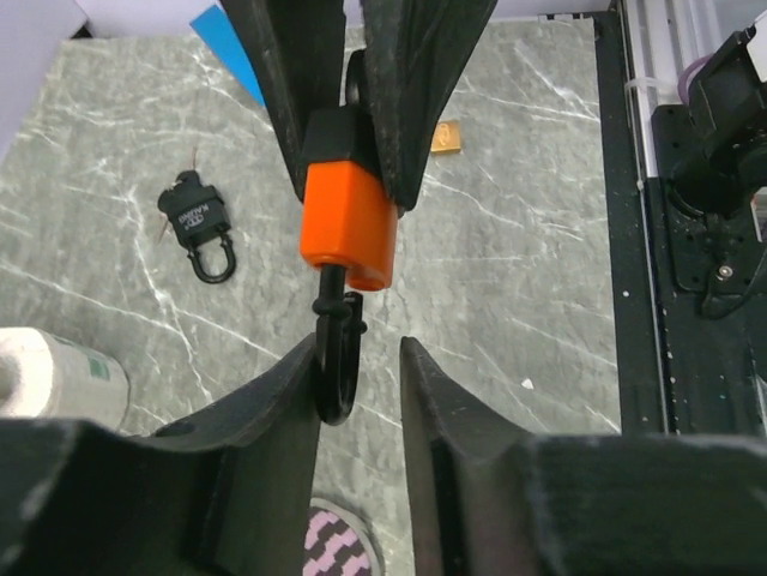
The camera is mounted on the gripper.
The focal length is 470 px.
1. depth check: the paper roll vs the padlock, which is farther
paper roll
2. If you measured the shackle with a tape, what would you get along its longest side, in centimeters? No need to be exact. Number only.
4
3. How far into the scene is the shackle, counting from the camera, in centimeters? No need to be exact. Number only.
12
